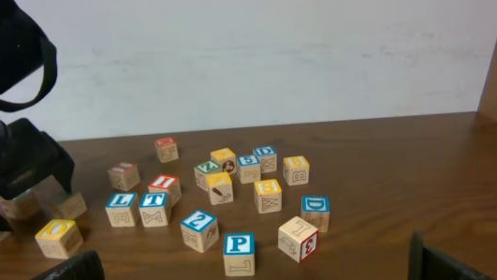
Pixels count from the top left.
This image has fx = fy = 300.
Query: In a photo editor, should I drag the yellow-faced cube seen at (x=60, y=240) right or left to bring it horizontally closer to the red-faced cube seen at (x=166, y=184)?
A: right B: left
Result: A: right
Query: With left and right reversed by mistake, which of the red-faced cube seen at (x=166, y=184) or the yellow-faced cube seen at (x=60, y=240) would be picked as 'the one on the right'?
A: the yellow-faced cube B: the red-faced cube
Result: A: the yellow-faced cube
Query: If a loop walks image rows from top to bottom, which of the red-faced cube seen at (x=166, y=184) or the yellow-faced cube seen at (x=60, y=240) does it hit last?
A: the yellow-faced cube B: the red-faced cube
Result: A: the yellow-faced cube
